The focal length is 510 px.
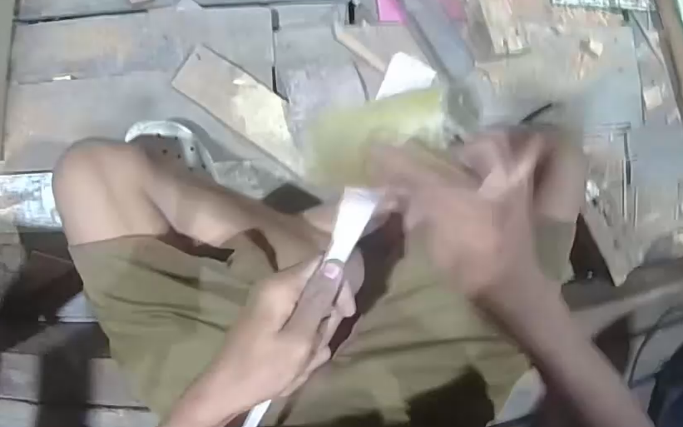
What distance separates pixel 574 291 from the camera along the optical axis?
0.742 metres

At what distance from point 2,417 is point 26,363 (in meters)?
0.106

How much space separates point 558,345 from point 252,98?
19.75 inches

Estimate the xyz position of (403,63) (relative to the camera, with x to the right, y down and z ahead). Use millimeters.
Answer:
(45, -103, 345)

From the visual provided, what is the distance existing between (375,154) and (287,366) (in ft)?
0.486

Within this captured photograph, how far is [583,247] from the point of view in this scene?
2.609 ft

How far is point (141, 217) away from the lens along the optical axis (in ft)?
1.535

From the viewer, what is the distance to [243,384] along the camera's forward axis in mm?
307

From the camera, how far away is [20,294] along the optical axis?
2.097ft

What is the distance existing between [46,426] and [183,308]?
1.061ft

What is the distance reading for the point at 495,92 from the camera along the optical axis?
0.738m

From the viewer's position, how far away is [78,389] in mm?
556

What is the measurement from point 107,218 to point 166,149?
0.567ft

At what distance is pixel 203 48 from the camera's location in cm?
65.4

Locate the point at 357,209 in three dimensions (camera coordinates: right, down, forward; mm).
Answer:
(10, -3, 346)

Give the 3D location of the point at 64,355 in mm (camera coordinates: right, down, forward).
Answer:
(-334, 187, 553)

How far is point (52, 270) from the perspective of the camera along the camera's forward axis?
2.124ft
